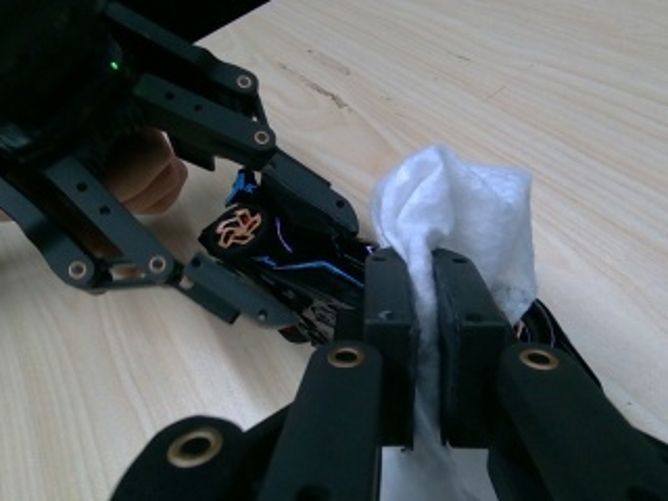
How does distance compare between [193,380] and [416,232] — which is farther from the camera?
[193,380]

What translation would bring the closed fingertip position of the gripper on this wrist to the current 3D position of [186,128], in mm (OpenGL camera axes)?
(-68, 49, -50)

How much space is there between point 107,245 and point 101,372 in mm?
95

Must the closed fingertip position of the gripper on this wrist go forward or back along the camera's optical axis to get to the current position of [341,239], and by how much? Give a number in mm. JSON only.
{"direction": "forward", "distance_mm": 50}

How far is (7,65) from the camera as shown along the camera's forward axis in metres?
0.134

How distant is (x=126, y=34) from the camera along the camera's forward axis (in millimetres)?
159

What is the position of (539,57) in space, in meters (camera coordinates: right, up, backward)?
(0.128, 0.120, -0.272)

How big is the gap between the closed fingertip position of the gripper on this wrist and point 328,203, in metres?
0.056

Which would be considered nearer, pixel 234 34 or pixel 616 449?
pixel 616 449

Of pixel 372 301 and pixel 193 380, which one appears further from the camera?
pixel 193 380

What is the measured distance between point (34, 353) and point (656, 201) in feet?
1.000

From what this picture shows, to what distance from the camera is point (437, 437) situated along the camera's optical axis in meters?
0.081

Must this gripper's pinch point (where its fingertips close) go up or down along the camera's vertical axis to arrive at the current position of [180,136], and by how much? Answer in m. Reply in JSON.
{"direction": "up", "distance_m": 0.048}

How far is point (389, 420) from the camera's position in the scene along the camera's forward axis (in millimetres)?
75

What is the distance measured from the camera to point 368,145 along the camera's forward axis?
0.266 meters

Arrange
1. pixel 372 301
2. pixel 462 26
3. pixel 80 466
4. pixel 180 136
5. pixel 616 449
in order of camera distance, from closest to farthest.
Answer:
1. pixel 616 449
2. pixel 372 301
3. pixel 180 136
4. pixel 80 466
5. pixel 462 26

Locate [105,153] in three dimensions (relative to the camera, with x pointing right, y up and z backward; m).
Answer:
(-0.081, 0.035, -0.169)

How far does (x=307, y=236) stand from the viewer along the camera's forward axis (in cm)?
16.1

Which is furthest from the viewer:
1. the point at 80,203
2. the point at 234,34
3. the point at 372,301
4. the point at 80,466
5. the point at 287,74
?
the point at 234,34

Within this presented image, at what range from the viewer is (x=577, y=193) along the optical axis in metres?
0.203

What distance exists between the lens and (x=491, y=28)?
306 mm

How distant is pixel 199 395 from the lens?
7.74 inches

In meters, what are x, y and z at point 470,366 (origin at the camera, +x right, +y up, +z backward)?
(0.022, -0.018, -0.071)

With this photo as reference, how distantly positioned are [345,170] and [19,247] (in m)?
0.212

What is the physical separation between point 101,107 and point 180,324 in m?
0.107

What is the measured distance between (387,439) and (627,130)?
8.57 inches

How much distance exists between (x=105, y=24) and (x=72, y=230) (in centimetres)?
7.0
